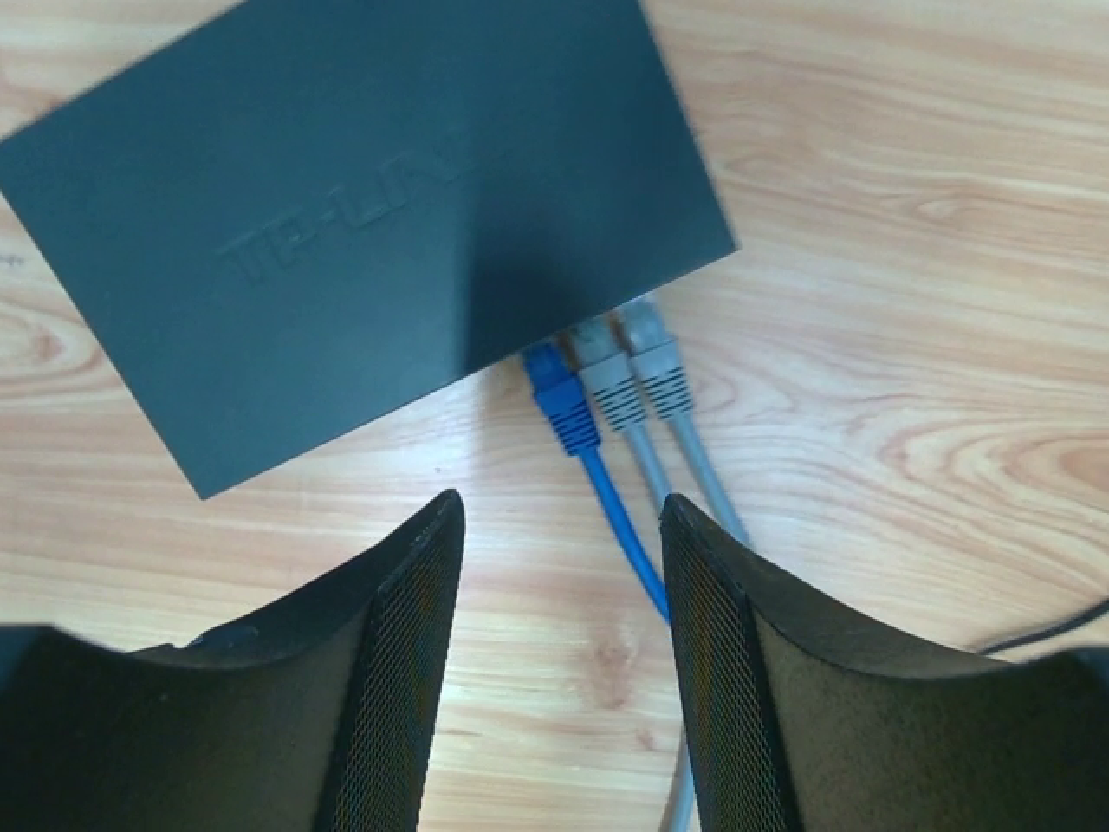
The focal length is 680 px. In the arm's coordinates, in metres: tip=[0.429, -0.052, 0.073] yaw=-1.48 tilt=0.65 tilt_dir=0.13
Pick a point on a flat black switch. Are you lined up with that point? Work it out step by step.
Flat black switch: at (364, 208)
Spot straight below the gripper: (566, 460)
Gap right in the image ≈ -0.049 m
Gap up in the image ≈ 0.066 m
Image right, in the arm's axes = (cos(yaw), sin(yaw)) = (cos(-1.48), sin(-1.48)) = (0.091, -0.996)
Image up, in the arm's axes = (-sin(yaw), cos(yaw)) = (0.996, 0.091)
Move = gap right × image right + gap up × image up = -0.049 × (0.091, -0.996) + 0.066 × (0.996, 0.091) = (0.061, 0.055) m
Target = tip + move = (0.429, -0.052) + (0.061, 0.055) = (0.490, 0.003) m
Length of the move = √(0.061² + 0.055²) = 0.082 m
Lined up (within 0.02 m)? 0.082 ≥ 0.02, so no
